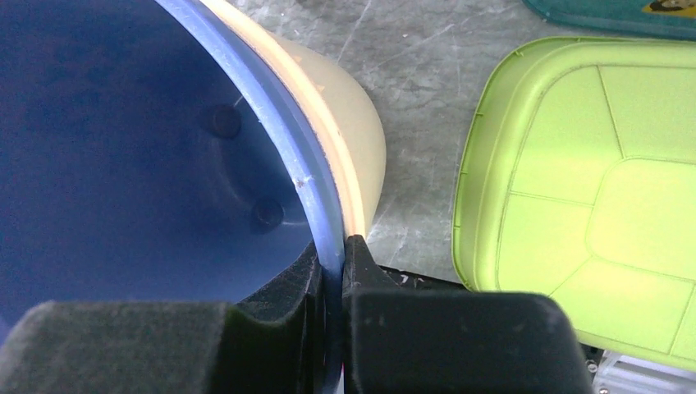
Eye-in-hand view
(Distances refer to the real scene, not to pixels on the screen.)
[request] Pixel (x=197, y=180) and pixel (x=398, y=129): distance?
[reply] 0.21m
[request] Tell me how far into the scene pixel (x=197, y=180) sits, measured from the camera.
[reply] 0.28m
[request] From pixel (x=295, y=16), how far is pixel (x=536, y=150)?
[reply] 0.28m
